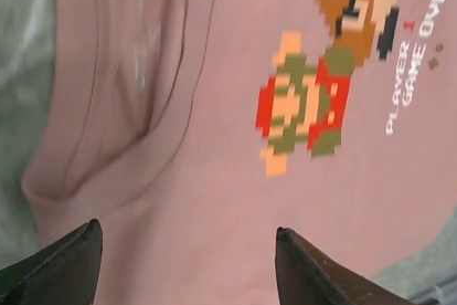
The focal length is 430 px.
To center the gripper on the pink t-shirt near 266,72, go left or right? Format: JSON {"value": "right"}
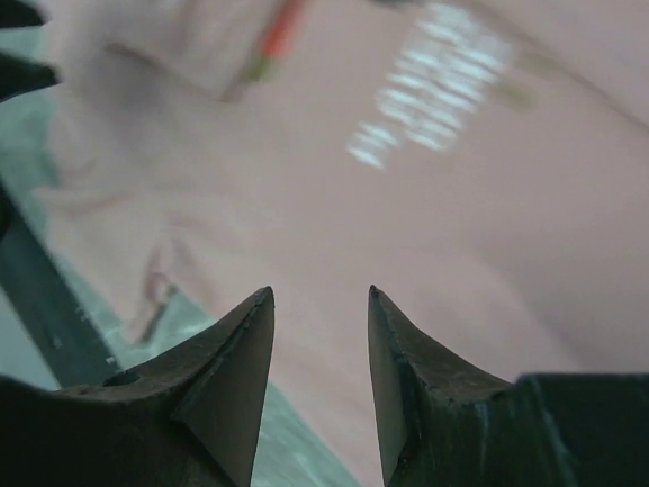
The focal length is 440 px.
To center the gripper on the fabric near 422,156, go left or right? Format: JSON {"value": "right"}
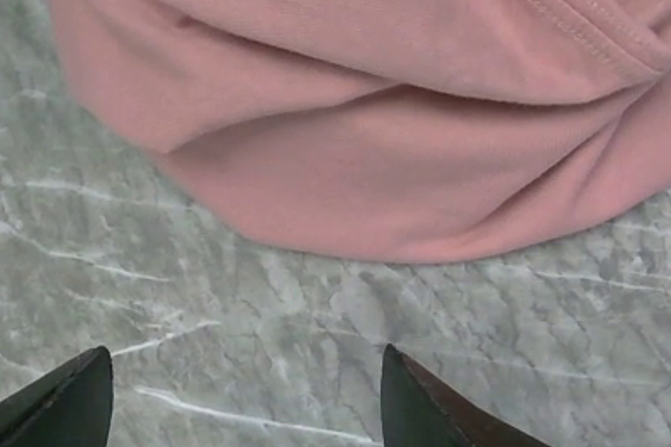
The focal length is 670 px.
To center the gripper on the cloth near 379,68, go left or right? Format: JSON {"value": "right"}
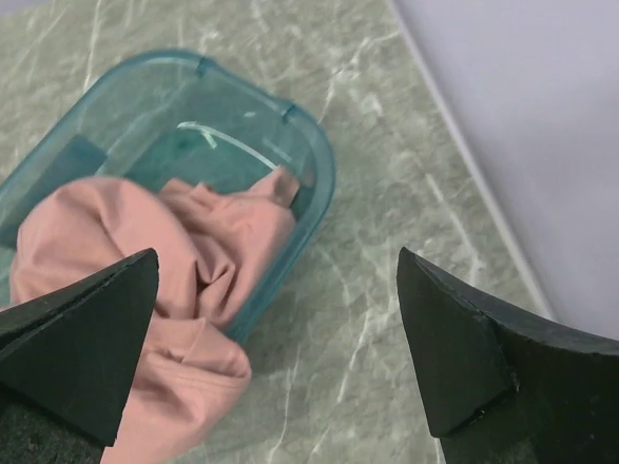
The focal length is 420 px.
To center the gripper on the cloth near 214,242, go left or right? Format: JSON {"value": "left"}
